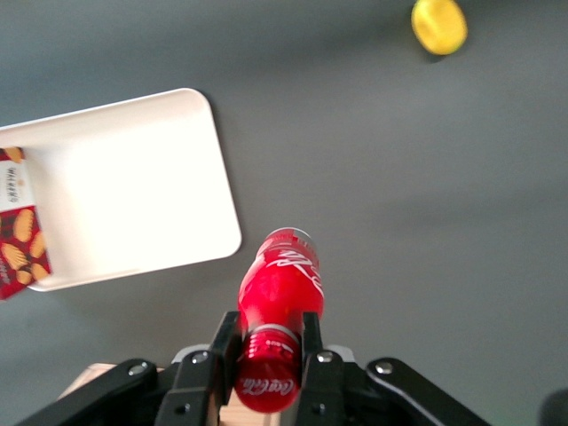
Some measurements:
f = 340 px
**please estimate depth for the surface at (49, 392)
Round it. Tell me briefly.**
Somewhere near 24 inches.

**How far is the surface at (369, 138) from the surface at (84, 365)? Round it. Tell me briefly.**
Estimated: 24 inches.

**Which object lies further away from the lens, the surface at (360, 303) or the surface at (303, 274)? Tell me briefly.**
The surface at (360, 303) lies farther out.

